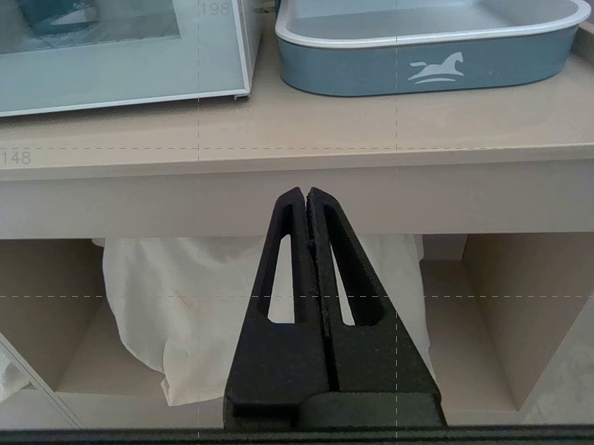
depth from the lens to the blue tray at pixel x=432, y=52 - 0.417 m.
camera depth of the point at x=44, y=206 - 0.416 m.
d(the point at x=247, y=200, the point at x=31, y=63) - 0.278 m.
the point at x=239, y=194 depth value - 0.394 m.
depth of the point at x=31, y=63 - 0.411 m.
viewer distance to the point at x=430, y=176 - 0.375 m.
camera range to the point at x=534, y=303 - 0.624 m.
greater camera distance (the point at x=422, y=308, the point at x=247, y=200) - The point at x=422, y=308.
